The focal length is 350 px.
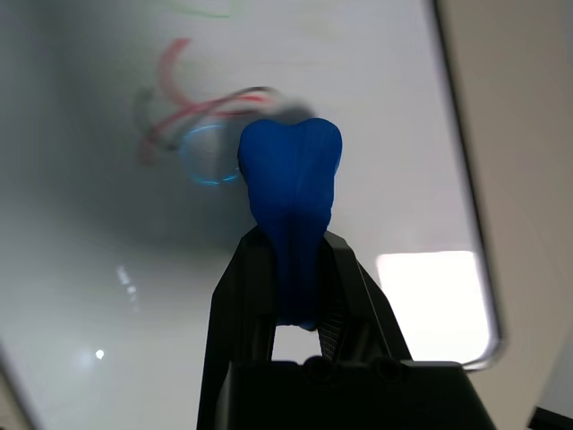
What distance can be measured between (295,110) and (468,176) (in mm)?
104

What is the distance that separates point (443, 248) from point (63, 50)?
207 mm

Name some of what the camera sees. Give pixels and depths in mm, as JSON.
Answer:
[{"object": "blue eraser", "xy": [292, 189], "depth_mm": 122}]

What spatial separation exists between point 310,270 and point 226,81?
0.303 ft

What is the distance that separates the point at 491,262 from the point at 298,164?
0.15 meters

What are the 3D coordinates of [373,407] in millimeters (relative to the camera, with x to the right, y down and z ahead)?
(16, 34, 61)

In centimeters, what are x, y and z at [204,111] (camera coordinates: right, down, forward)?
(-3.4, -4.6, 15.6)

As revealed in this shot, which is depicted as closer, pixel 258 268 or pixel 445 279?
pixel 258 268

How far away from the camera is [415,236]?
0.627 feet

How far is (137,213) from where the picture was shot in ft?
0.53

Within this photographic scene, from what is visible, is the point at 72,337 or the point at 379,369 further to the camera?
the point at 72,337

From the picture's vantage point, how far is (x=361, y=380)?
6.5cm

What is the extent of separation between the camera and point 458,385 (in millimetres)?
65

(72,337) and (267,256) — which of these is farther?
(72,337)

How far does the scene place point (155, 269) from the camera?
16.8cm

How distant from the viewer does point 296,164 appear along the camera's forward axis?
0.406 feet

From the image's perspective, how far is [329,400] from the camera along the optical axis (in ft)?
0.20

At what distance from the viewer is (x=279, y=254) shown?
0.390 ft
